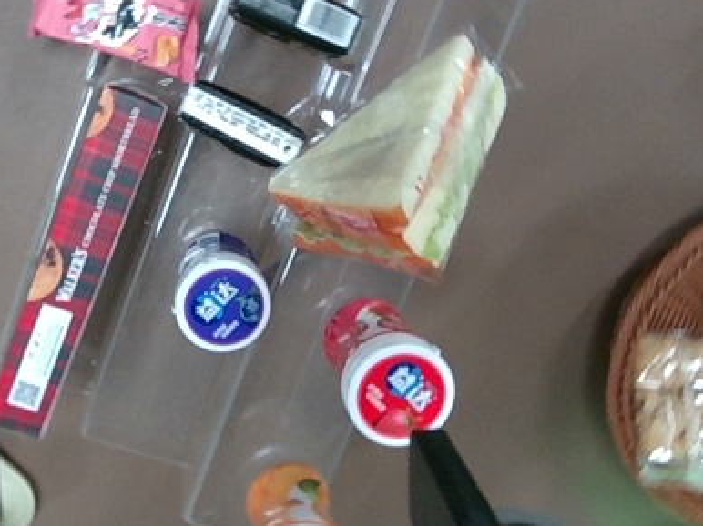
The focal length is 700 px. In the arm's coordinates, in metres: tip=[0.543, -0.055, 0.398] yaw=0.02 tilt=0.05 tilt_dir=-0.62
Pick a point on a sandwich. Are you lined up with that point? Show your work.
Sandwich: pixel (377, 193)
Going straight down, the gripper lands at: (222, 184)
Offset right in the picture ≈ 0.072 m
Offset up in the picture ≈ 0.028 m
Picture right, in the arm's axes = (cos(yaw), sin(yaw)) = (cos(0.02), sin(0.02)) = (1.000, 0.020)
Picture up, in the arm's axes = (-sin(yaw), cos(yaw)) = (-0.020, 1.000)
Move = offset right × picture right + offset up × picture up = 0.072 × (1.000, 0.020) + 0.028 × (-0.020, 1.000) = (0.071, 0.029) m
Goal = tip + move = (0.543, -0.055) + (0.071, 0.029) = (0.614, -0.026) m
Distance to move = √(0.071² + 0.029²) = 0.077 m
Lined up (within 0.02 m)? 0.077 ≥ 0.02, so no
